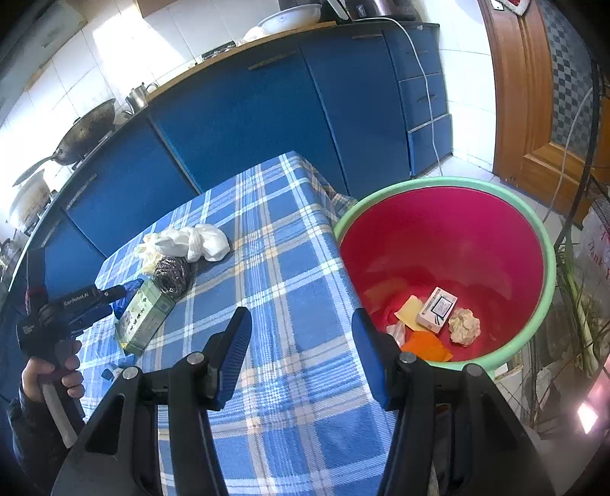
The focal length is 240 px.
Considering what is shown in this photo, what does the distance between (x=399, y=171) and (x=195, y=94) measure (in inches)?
35.18

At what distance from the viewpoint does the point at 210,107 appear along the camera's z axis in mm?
500

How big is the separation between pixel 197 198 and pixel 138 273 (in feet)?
0.599

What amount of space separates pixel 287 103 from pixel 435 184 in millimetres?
528

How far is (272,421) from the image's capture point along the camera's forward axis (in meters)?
0.127

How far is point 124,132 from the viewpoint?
0.417 metres

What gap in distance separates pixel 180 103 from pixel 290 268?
21.90 inches

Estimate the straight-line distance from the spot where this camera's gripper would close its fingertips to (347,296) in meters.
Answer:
0.053

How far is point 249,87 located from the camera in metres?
0.514

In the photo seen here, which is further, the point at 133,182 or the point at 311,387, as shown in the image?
the point at 133,182

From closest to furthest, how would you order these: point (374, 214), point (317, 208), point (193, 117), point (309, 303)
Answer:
point (309, 303) < point (317, 208) < point (374, 214) < point (193, 117)

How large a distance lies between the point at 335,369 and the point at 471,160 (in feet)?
4.560

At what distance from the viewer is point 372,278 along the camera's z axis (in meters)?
0.347

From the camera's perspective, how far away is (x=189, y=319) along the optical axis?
217mm

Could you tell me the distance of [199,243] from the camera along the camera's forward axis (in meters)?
0.239

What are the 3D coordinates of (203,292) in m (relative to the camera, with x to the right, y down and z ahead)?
(-0.108, 0.044, 0.235)

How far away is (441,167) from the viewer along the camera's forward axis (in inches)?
41.50

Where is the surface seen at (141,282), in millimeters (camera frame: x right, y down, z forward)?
(-216, 40, 259)

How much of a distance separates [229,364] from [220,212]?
0.959 feet

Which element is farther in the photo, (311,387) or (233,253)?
(233,253)

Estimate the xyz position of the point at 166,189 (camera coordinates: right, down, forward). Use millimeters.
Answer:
(-388, -178, 568)

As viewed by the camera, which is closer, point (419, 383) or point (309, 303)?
point (419, 383)

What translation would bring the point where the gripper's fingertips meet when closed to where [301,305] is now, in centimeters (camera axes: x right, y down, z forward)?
(-0.2, 0.5, 5.2)

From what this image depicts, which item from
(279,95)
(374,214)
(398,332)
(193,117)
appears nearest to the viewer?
(374,214)

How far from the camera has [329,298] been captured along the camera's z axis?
0.577ft

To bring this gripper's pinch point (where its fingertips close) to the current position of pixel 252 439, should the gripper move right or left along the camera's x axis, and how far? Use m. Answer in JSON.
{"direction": "left", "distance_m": 0.035}

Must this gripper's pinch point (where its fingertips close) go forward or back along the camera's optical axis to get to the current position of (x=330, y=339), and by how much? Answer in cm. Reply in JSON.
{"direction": "forward", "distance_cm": 2.5}
